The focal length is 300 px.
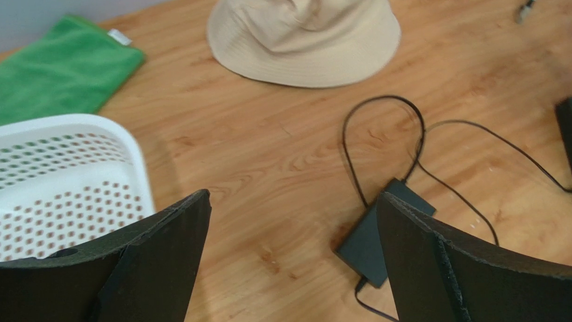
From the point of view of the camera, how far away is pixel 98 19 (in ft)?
1.507

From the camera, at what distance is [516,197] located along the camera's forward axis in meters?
0.371

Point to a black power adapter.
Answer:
(373, 237)

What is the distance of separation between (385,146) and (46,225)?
415 mm

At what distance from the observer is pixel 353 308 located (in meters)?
0.324

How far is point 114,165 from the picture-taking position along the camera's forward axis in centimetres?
37.2

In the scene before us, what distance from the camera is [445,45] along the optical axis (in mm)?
455

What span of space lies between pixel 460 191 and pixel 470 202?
0.70 inches

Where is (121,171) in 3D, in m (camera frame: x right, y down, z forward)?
(-0.200, 0.013, 0.372)

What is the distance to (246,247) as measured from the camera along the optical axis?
0.346 metres

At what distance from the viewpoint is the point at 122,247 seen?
0.080 m

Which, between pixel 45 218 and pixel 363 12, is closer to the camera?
pixel 45 218

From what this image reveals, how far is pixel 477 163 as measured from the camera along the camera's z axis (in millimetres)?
386

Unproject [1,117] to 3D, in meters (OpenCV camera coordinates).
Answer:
(-0.359, -0.055, 0.390)

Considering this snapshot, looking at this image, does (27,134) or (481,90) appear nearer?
(27,134)

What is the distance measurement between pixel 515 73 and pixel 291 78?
335 millimetres

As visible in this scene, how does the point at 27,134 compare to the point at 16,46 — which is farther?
the point at 16,46

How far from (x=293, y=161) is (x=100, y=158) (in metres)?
0.231
